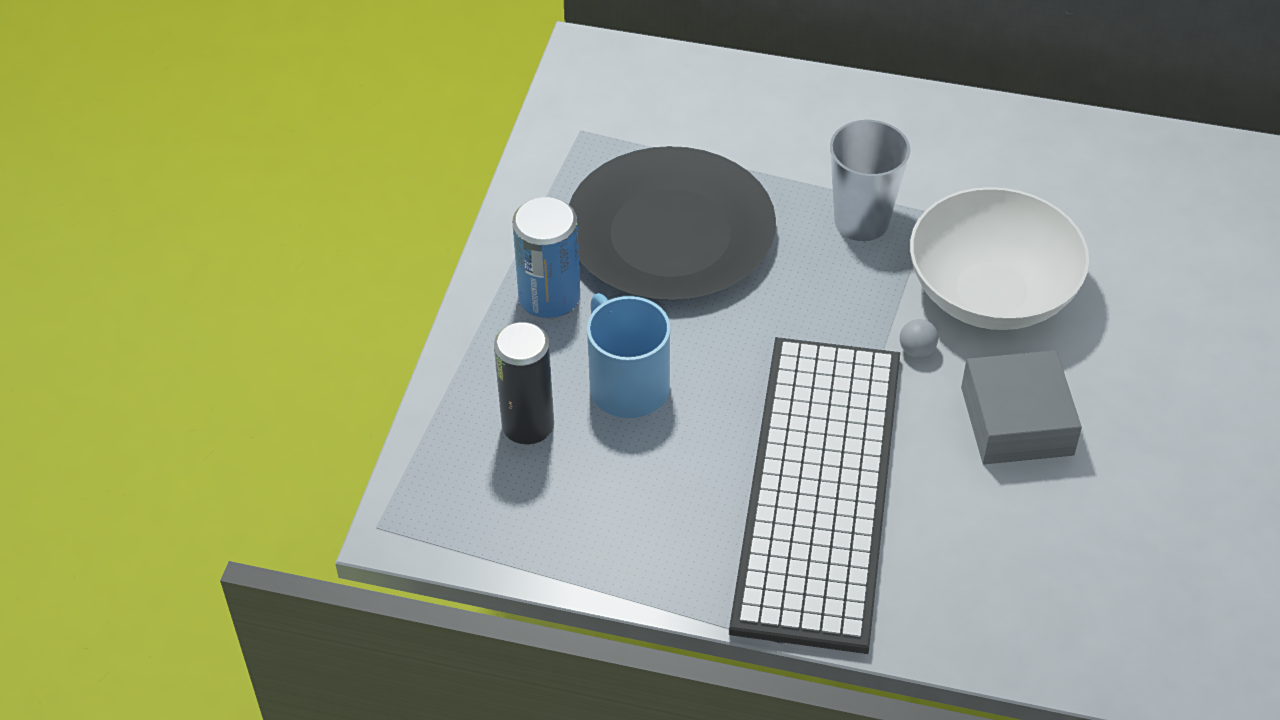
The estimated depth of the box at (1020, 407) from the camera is 1.95 metres.
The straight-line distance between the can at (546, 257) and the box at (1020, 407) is 0.50 metres.
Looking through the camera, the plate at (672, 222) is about 2.18 metres away.
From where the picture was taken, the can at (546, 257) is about 2.02 metres away.
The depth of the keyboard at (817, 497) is 1.93 metres.
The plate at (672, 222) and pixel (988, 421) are 0.44 metres apart.
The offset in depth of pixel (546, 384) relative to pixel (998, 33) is -0.40 metres.
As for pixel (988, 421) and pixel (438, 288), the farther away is pixel (438, 288).
